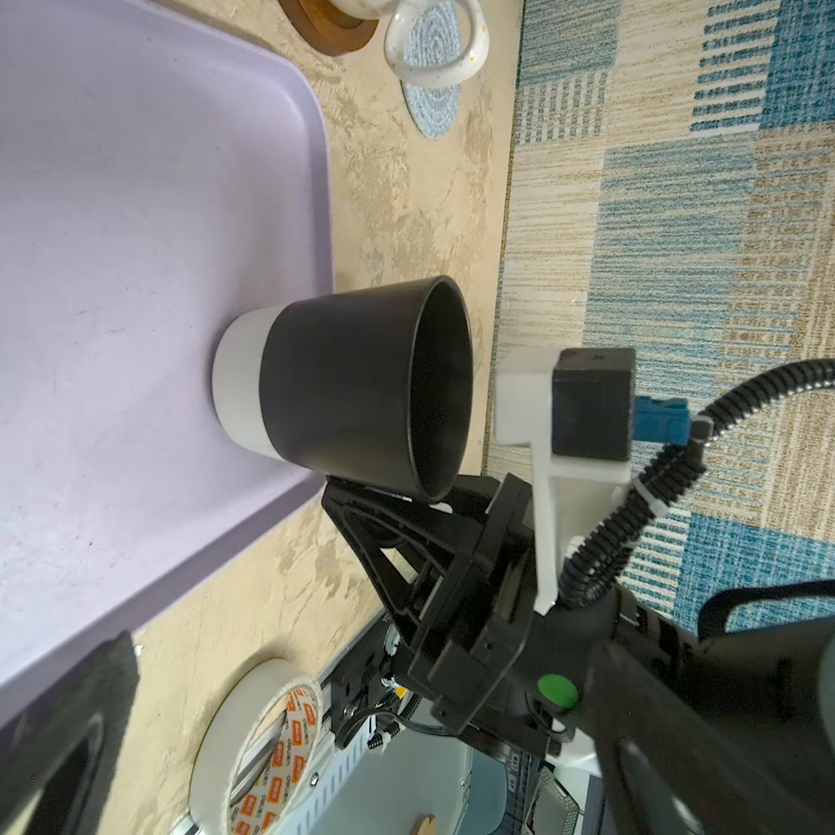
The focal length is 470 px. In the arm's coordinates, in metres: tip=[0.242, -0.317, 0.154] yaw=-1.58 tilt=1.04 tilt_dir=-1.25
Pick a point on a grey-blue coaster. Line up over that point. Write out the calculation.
Grey-blue coaster: pixel (434, 39)
Where the gripper would land: (23, 519)
Error right in the image ≈ 0.302 m
Error up in the image ≈ 0.261 m
Image right, in the arm's axes = (cos(yaw), sin(yaw)) = (cos(-1.58), sin(-1.58)) = (-0.009, -1.000)
Image up, in the arm's axes = (-sin(yaw), cos(yaw)) = (1.000, -0.009)
Move = error right · image right + error up · image up = 0.302 · (-0.009, -1.000) + 0.261 · (1.000, -0.009) = (0.258, -0.304) m
New position = tip + move = (0.242, -0.317) + (0.258, -0.304) = (0.500, -0.621) m
Distance to move = √(0.258² + (-0.304)²) = 0.399 m
Lined up already (within 0.02 m)? 0.399 ≥ 0.02, so no
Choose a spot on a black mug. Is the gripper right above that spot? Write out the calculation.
Black mug: pixel (346, 372)
Where the gripper would land: (23, 519)
Error right in the image ≈ 0.077 m
Error up in the image ≈ 0.047 m
Image right, in the arm's axes = (cos(yaw), sin(yaw)) = (cos(-1.58), sin(-1.58)) = (-0.009, -1.000)
Image up, in the arm's axes = (-sin(yaw), cos(yaw)) = (1.000, -0.009)
Move = error right · image right + error up · image up = 0.077 · (-0.009, -1.000) + 0.047 · (1.000, -0.009) = (0.046, -0.077) m
New position = tip + move = (0.242, -0.317) + (0.046, -0.077) = (0.288, -0.394) m
Distance to move = √(0.046² + (-0.077)²) = 0.090 m
Lined up (within 0.02 m)? 0.090 ≥ 0.02, so no
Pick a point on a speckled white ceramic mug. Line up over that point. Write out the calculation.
Speckled white ceramic mug: pixel (443, 79)
Where the gripper would land: (23, 519)
Error right in the image ≈ 0.161 m
Error up in the image ≈ 0.170 m
Image right, in the arm's axes = (cos(yaw), sin(yaw)) = (cos(-1.58), sin(-1.58)) = (-0.009, -1.000)
Image up, in the arm's axes = (-sin(yaw), cos(yaw)) = (1.000, -0.009)
Move = error right · image right + error up · image up = 0.161 · (-0.009, -1.000) + 0.170 · (1.000, -0.009) = (0.169, -0.163) m
New position = tip + move = (0.242, -0.317) + (0.169, -0.163) = (0.411, -0.480) m
Distance to move = √(0.169² + (-0.163)²) = 0.235 m
Lined up already (within 0.02 m)? 0.235 ≥ 0.02, so no
